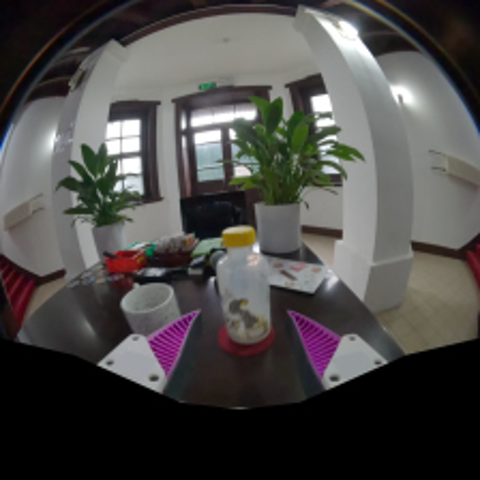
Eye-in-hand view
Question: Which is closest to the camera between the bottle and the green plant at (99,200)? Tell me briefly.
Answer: I'd say the bottle.

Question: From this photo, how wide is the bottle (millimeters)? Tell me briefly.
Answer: The bottle: about 62 mm.

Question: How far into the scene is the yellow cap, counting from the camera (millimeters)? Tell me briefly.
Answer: It's about 215 mm away.

